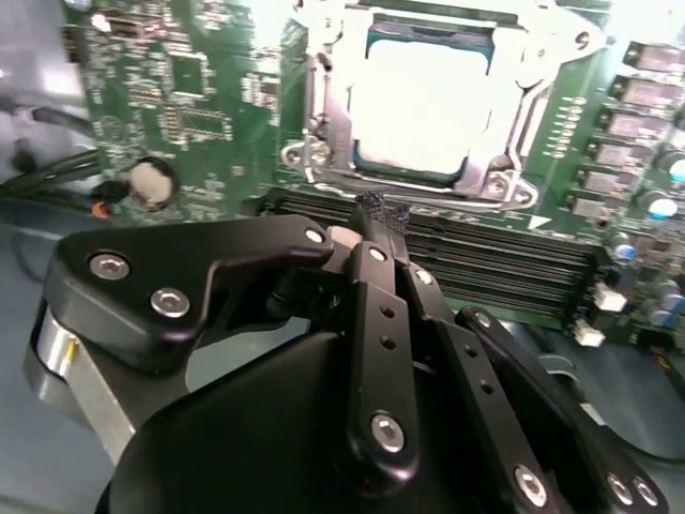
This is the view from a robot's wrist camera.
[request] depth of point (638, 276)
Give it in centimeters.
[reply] Somewhere near 17.3 centimeters.
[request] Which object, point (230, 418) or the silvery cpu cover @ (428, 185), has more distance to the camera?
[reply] The silvery cpu cover @ (428, 185) is farther.
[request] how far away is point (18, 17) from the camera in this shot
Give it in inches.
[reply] Maybe 7.3 inches.
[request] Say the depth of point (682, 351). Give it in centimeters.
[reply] Looks like 18.7 centimeters.
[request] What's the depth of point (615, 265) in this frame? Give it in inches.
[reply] Point (615, 265) sits about 6.3 inches away.
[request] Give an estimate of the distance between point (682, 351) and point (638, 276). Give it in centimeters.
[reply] Around 4.8 centimeters.
